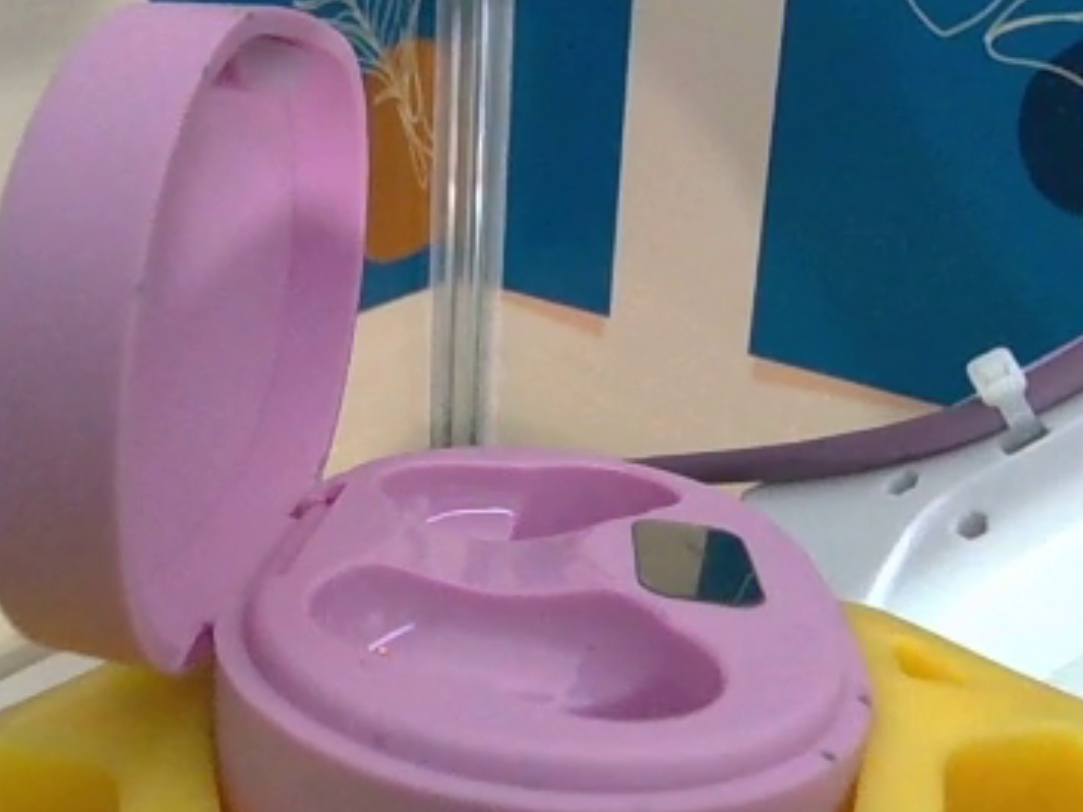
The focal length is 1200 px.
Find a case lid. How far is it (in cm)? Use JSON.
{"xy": [114, 212], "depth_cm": 5.5}
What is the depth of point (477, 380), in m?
0.944
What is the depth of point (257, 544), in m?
0.081
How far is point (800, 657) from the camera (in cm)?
6.9
